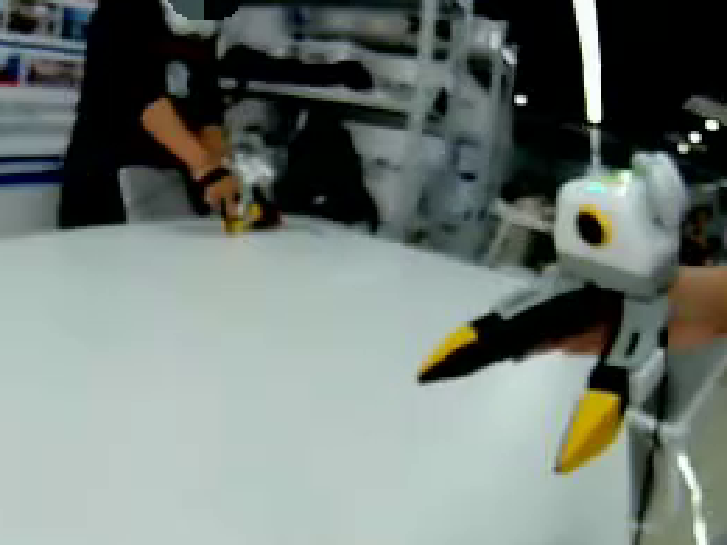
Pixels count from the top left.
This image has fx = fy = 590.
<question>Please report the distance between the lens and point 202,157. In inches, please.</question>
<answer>56.8 inches</answer>
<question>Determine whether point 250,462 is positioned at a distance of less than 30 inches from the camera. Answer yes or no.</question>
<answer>yes</answer>
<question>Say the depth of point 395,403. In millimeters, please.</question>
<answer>679 millimeters</answer>
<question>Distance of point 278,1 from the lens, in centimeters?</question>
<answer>304.3 centimeters</answer>
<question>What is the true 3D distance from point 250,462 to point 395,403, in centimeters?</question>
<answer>23.6 centimeters</answer>
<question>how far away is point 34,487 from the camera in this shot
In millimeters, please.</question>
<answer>368 millimeters</answer>
